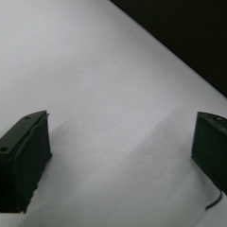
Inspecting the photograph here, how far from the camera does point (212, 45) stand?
11.2 cm

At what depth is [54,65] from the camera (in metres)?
0.129

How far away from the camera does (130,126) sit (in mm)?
116

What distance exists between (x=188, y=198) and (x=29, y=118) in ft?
0.274

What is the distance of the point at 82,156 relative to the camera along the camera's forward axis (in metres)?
0.106

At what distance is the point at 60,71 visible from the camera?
127 millimetres

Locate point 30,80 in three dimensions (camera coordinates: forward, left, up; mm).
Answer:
(123, 51, 20)

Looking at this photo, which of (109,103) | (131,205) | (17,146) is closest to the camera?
(17,146)

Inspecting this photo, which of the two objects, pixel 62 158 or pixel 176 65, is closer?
pixel 62 158

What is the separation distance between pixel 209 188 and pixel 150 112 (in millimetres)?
49

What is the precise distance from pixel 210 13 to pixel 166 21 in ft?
0.095

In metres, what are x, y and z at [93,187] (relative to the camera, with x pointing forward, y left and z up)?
(0.100, 0.010, -0.037)

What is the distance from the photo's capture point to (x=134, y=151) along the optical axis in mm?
110

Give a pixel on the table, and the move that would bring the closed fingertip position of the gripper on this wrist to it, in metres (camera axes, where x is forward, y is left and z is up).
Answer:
(20, 62), offset (0.014, 0.063, 0.041)

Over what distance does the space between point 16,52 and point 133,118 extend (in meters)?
0.087

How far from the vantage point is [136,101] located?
122mm

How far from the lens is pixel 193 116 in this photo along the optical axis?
121 mm

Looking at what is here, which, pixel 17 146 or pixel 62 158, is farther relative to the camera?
pixel 62 158
